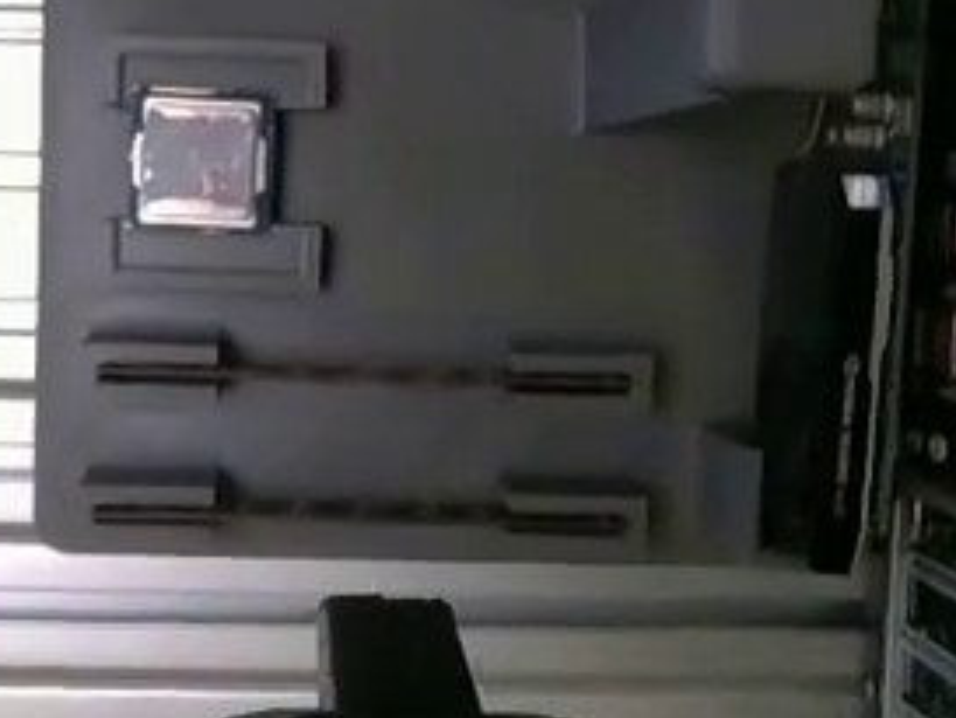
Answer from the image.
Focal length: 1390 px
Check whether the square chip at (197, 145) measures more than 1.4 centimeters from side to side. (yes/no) Yes.
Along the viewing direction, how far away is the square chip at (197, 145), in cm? About 35.5 centimeters.
